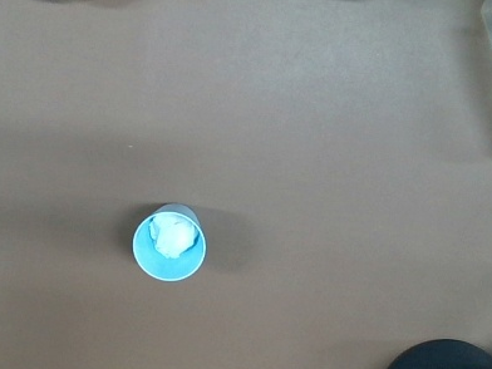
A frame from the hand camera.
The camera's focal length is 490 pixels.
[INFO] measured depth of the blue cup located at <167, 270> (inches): 22
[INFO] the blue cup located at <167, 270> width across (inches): 3
